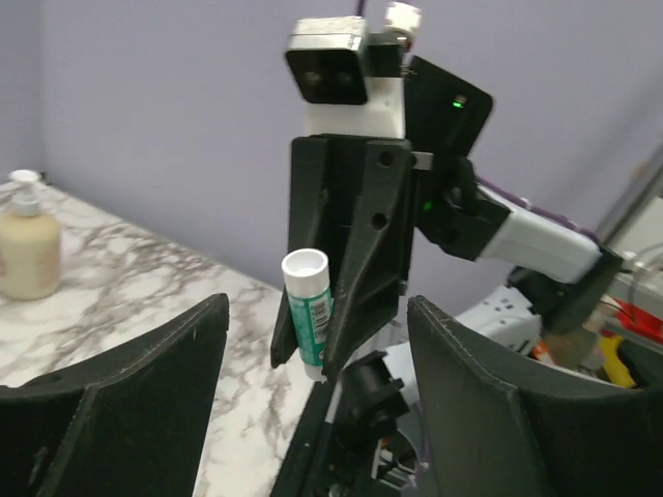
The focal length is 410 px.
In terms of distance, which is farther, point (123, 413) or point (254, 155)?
point (254, 155)

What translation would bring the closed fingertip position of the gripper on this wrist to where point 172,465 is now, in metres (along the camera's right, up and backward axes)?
(-0.032, -0.032, 0.053)

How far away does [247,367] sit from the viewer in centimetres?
62.8

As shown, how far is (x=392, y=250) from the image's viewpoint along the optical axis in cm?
22.8

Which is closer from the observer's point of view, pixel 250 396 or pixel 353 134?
pixel 353 134

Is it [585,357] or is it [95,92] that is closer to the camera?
[95,92]

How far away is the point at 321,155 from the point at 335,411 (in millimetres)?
494

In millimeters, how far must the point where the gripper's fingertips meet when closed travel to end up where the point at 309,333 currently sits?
46

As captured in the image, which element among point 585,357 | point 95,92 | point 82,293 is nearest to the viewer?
point 82,293

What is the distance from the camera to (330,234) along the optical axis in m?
0.23

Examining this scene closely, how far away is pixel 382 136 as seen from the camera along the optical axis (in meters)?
0.24

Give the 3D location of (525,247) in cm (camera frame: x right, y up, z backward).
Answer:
(18.6, 0.5, -39.2)

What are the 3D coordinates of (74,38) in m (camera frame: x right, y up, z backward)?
(-0.473, 0.391, -0.729)

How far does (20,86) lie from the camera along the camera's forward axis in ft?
2.41

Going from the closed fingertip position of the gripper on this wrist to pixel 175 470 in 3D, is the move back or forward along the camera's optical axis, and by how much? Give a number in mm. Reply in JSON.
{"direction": "back", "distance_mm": 51}

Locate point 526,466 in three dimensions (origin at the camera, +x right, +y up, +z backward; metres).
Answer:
(0.029, -0.032, -0.060)

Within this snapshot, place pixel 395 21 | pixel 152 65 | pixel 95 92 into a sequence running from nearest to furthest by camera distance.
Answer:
pixel 395 21 < pixel 152 65 < pixel 95 92

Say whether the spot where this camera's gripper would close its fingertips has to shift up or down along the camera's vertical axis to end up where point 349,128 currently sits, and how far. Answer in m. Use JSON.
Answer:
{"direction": "up", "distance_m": 0.092}

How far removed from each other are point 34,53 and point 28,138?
0.16m

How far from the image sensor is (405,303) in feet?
2.67

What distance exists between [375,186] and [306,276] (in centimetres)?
6.8

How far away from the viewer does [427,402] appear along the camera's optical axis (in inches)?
4.54

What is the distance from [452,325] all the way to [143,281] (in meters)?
0.69

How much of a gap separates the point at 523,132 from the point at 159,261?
668 mm

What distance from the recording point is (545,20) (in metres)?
0.56

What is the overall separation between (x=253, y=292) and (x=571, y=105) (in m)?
0.61

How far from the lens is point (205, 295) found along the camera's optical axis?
72.8cm
